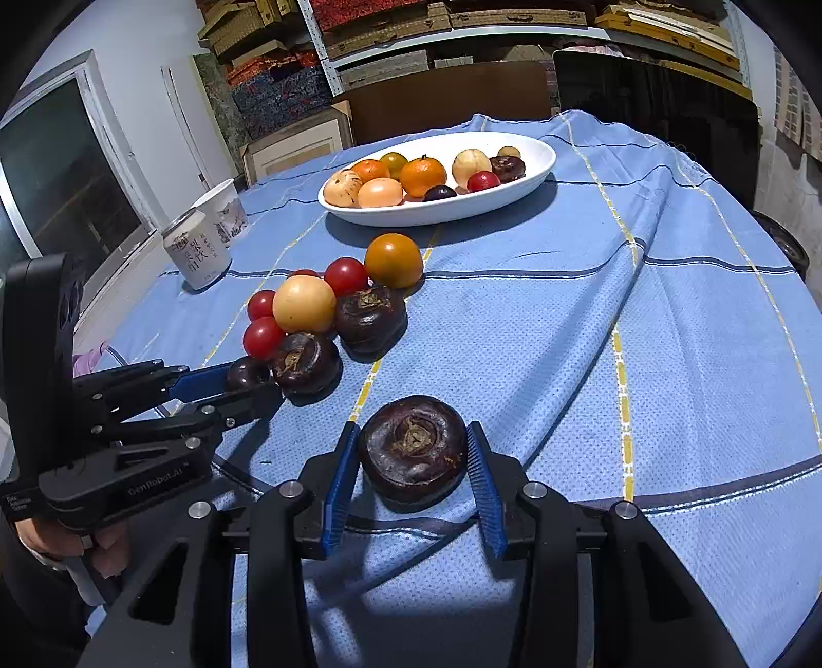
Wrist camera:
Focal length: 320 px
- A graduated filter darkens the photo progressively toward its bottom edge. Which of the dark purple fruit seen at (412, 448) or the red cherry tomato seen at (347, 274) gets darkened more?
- the dark purple fruit
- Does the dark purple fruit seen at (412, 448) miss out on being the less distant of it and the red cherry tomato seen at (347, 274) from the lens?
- no
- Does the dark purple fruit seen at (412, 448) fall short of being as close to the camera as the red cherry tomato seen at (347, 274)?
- no
